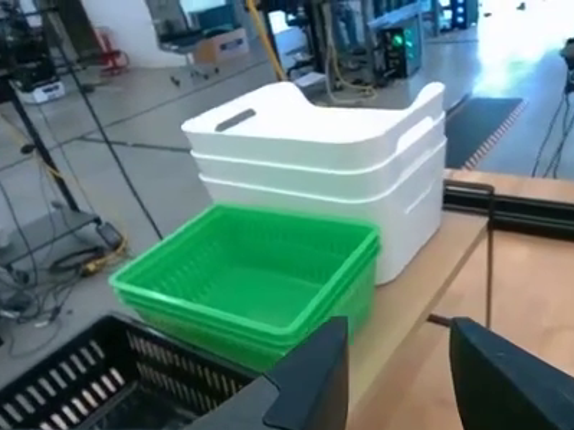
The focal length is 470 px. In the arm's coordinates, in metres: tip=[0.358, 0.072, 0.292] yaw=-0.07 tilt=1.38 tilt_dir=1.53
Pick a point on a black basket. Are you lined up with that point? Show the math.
Black basket: at (125, 380)
Going straight down, the gripper lands: below the picture
Gap right in the picture ≈ -0.185 m
Gap up in the picture ≈ 0.142 m
Picture right, in the arm's axes = (cos(yaw), sin(yaw)) = (cos(-0.07), sin(-0.07)) = (0.998, -0.070)
Picture up, in the arm's axes = (-sin(yaw), cos(yaw)) = (0.070, 0.998)
Move = gap right * picture right + gap up * picture up = -0.185 * (0.998, -0.070) + 0.142 * (0.070, 0.998) = (-0.175, 0.155) m
Target = tip + move = (0.358, 0.072) + (-0.175, 0.155) = (0.183, 0.227) m
Distance to move = sqrt((-0.175)^2 + 0.155^2) = 0.234 m
Lined up (within 0.02 m)? 0.234 >= 0.02, so no
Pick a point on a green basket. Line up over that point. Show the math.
Green basket: at (256, 272)
Going straight down, the gripper lands: below the picture
Gap right in the picture ≈ -0.110 m
Gap up in the picture ≈ 0.241 m
Picture right, in the arm's axes = (cos(yaw), sin(yaw)) = (cos(-0.07), sin(-0.07)) = (0.998, -0.070)
Picture up, in the arm's axes = (-sin(yaw), cos(yaw)) = (0.070, 0.998)
Move = gap right * picture right + gap up * picture up = -0.110 * (0.998, -0.070) + 0.241 * (0.070, 0.998) = (-0.093, 0.248) m
Target = tip + move = (0.358, 0.072) + (-0.093, 0.248) = (0.265, 0.320) m
Distance to move = sqrt((-0.093)^2 + 0.248^2) = 0.265 m
Lined up before moving (within 0.02 m)? 0.265 >= 0.02, so no
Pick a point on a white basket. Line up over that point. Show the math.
White basket: at (243, 137)
Going straight down, the gripper lands: below the picture
Gap right in the picture ≈ -0.097 m
Gap up in the picture ≈ 0.259 m
Picture right, in the arm's axes = (cos(yaw), sin(yaw)) = (cos(-0.07), sin(-0.07)) = (0.998, -0.070)
Picture up, in the arm's axes = (-sin(yaw), cos(yaw)) = (0.070, 0.998)
Move = gap right * picture right + gap up * picture up = -0.097 * (0.998, -0.070) + 0.259 * (0.070, 0.998) = (-0.079, 0.265) m
Target = tip + move = (0.358, 0.072) + (-0.079, 0.265) = (0.279, 0.337) m
Distance to move = sqrt((-0.079)^2 + 0.265^2) = 0.277 m
Lined up before moving (within 0.02 m)? 0.277 >= 0.02, so no
